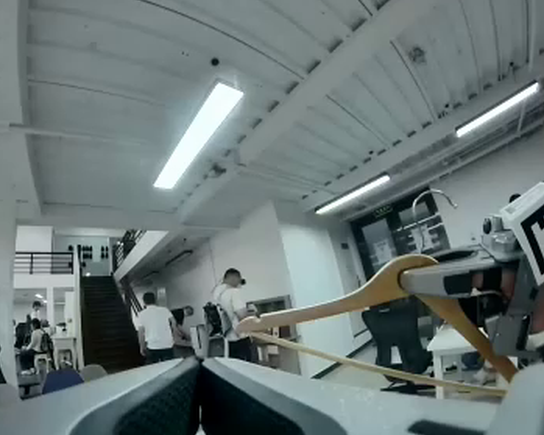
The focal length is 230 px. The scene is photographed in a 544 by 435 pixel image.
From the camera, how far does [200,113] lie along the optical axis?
4.644ft

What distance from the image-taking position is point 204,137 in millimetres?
1624

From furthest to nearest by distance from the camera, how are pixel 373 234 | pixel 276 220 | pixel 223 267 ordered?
pixel 373 234 → pixel 223 267 → pixel 276 220

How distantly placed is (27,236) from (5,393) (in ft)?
22.148

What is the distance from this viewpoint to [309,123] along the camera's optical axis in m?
2.450

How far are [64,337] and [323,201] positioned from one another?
5.184m

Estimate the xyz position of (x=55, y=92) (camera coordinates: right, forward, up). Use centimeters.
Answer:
(-141.4, 110.9, 96.0)

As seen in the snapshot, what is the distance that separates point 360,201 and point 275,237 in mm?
1808

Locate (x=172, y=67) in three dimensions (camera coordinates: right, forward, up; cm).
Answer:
(-60.9, 139.9, 105.4)

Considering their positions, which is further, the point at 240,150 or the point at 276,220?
the point at 276,220

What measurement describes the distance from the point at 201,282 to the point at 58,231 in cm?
522.7

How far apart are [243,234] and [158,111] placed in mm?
2716

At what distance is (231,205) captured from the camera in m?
3.710

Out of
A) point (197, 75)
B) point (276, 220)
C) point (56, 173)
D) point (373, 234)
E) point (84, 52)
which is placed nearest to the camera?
point (84, 52)

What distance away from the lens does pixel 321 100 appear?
217.4 centimetres

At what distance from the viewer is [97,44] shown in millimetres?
1014

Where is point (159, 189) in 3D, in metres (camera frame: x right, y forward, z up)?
(-1.378, 2.725, 0.384)

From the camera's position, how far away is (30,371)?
7.541 ft

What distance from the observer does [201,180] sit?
9.240ft

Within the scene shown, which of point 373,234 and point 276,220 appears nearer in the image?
point 276,220

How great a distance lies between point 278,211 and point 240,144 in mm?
1594

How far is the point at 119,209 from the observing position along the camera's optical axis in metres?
2.816

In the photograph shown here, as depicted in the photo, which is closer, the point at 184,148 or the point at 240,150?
the point at 184,148
